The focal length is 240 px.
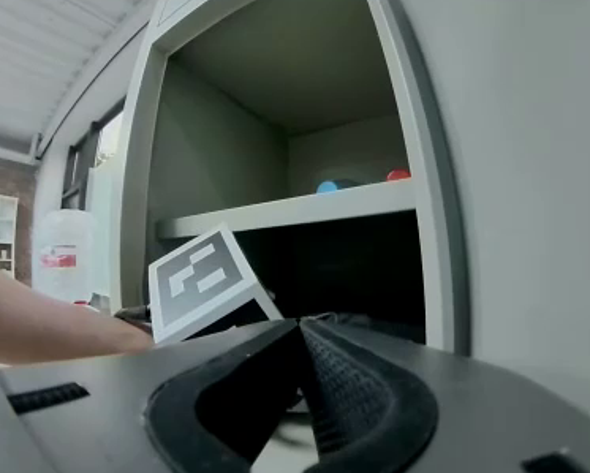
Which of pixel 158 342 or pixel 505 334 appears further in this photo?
pixel 158 342

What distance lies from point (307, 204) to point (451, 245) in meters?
0.109

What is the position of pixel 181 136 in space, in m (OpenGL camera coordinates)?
(-0.156, 0.132, -0.288)

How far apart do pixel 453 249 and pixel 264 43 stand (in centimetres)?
31.1

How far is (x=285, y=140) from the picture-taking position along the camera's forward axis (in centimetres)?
56.5

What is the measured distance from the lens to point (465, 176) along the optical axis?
0.265 ft

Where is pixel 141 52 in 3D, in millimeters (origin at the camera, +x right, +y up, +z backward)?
(-197, 224, -217)

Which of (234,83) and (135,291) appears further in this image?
(234,83)

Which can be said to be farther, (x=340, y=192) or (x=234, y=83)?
(x=234, y=83)

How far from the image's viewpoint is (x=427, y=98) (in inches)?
3.45

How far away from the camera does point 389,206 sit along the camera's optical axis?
0.488 feet

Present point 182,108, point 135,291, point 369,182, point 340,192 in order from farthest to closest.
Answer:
point 369,182 > point 182,108 > point 135,291 > point 340,192

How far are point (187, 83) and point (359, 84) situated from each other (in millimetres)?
279

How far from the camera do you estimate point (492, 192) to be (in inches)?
2.70

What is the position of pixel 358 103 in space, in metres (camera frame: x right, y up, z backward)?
(0.126, 0.259, -0.416)

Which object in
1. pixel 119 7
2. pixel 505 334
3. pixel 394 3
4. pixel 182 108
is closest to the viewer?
pixel 505 334

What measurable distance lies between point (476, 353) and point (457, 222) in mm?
54

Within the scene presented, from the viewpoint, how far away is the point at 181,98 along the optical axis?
0.279 metres

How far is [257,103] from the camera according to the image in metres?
0.398

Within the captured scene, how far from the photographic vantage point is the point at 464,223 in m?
0.085

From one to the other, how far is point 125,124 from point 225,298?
0.228 m

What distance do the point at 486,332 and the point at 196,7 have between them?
34.0 centimetres

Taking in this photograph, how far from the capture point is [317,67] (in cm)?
29.9
